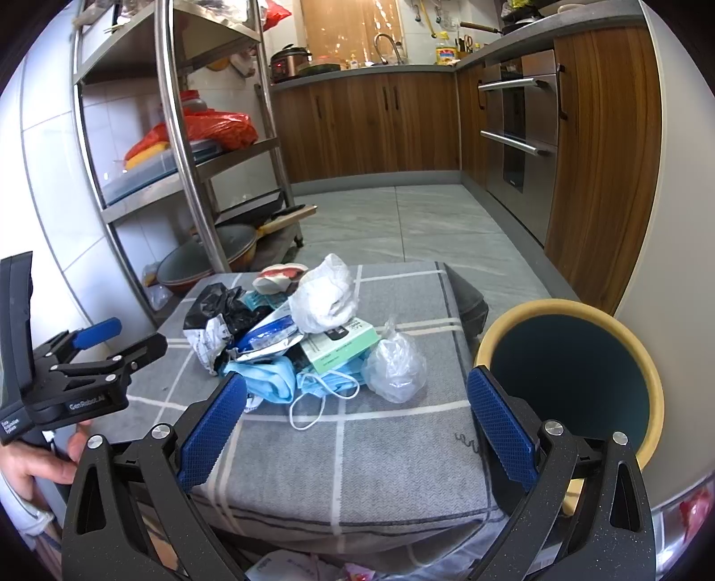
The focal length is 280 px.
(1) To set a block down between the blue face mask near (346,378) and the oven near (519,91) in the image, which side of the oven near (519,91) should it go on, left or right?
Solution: Left.
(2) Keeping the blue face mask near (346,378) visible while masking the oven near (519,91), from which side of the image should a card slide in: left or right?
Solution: Right.
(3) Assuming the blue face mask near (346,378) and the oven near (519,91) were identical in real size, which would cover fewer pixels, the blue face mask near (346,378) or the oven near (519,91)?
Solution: The oven.
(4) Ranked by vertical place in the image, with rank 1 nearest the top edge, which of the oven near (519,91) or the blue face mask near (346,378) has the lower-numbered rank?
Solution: The oven.
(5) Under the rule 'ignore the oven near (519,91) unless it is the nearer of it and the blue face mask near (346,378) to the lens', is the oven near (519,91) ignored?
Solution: Yes.
